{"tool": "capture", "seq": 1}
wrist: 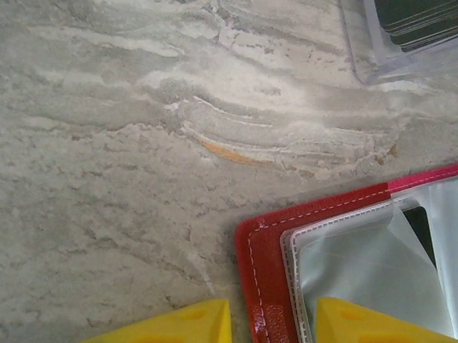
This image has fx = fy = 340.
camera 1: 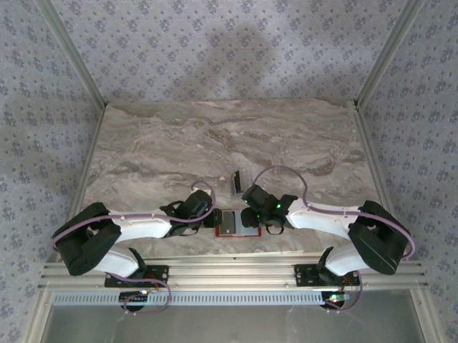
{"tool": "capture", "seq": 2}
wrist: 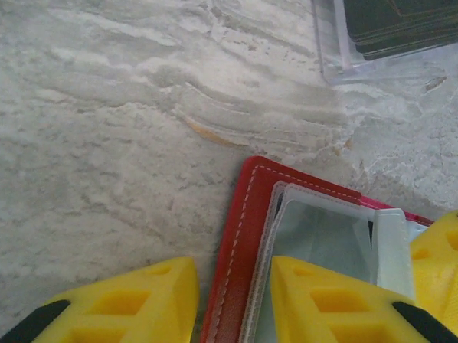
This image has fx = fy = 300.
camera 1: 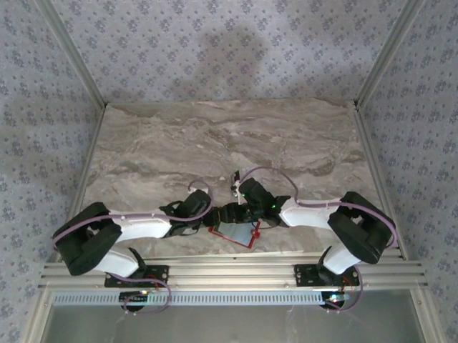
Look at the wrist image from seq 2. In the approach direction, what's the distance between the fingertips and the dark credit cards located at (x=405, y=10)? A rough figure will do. 2 inches
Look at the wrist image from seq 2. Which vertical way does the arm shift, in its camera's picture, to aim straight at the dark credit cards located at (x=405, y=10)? Up
